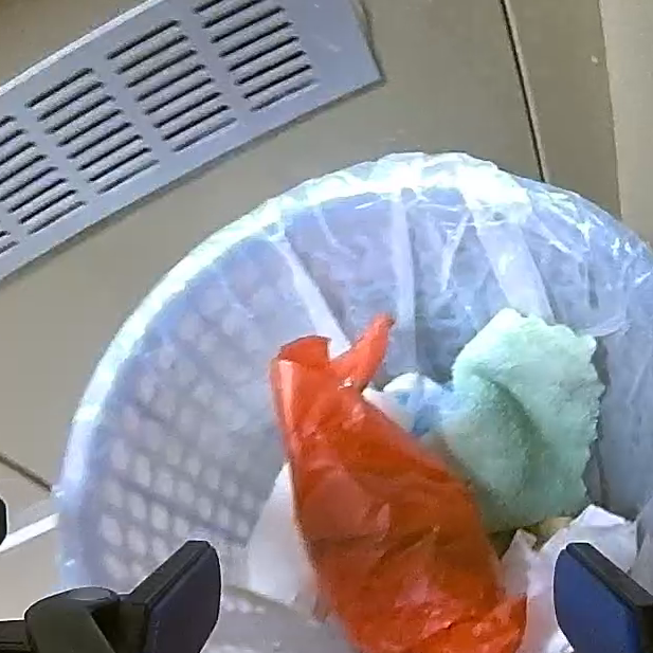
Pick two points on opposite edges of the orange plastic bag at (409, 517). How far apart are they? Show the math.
Physical size ≈ 6.8 cm
Opposite edges: (312, 563), (467, 490)
Size in pixels = √((467 - 312)² + (563 - 490)²) = 171 px
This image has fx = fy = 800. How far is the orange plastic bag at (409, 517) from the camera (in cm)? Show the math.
Distance = focal length · physical size / size in pixels = 800 · 6.8 / 171 = 31.8 cm
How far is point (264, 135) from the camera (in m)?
0.323
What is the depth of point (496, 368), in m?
0.345
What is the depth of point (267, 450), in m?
0.378
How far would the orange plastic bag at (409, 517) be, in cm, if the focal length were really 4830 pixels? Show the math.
Distance = focal length · physical size / size in pixels = 4830 · 6.8 / 171 = 192.1 cm
